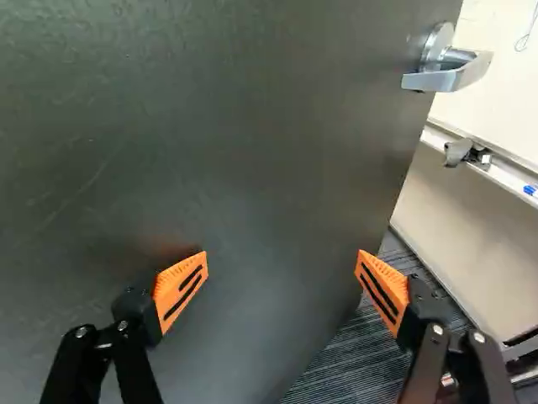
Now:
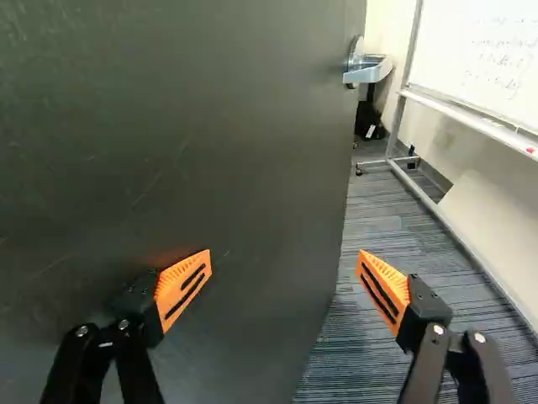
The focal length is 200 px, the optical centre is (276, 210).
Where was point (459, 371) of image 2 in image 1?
on the gripper
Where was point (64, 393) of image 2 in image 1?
on the gripper
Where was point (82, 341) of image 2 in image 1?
on the gripper
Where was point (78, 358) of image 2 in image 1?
on the gripper
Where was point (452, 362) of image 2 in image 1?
on the gripper
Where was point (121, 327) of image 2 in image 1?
on the gripper
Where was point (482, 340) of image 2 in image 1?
on the gripper
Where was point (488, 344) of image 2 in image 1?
on the gripper
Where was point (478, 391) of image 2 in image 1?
on the gripper
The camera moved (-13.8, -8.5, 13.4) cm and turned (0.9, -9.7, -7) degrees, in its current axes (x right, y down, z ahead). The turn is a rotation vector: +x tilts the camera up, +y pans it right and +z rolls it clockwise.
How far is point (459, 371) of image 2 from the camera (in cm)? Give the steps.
Match in image 1: it moves with the camera, so can't triangulate
Depth by eye ≈ 10.0 cm
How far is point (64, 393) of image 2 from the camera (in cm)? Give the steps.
Match in image 1: it moves with the camera, so can't triangulate
Depth by eye ≈ 7.3 cm
